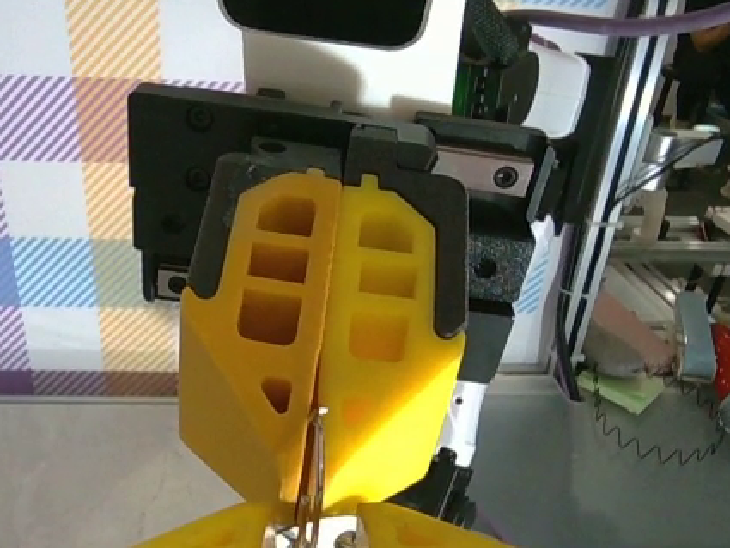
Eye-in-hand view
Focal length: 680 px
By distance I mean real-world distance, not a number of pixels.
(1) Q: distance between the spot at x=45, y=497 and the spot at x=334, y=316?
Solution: The straight-line distance between the spot at x=45, y=497 and the spot at x=334, y=316 is 23.7 inches.
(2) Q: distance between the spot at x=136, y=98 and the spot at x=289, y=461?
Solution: The straight-line distance between the spot at x=136, y=98 and the spot at x=289, y=461 is 3.5 inches.
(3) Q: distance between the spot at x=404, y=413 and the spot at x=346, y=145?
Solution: The straight-line distance between the spot at x=404, y=413 and the spot at x=346, y=145 is 2.7 inches.
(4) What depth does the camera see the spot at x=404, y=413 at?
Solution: Along the camera's viewing axis, the spot at x=404, y=413 is 4.3 inches out.
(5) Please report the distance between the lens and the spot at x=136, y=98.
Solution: The spot at x=136, y=98 has a depth from the camera of 5.7 inches.
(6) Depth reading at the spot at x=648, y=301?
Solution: Relative to the camera, the spot at x=648, y=301 sits at a depth of 42.4 inches.
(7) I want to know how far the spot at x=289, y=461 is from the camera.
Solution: The distance from the camera to the spot at x=289, y=461 is 3.9 inches.
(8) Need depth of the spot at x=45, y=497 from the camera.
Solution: In this image, the depth of the spot at x=45, y=497 is roughly 23.6 inches.
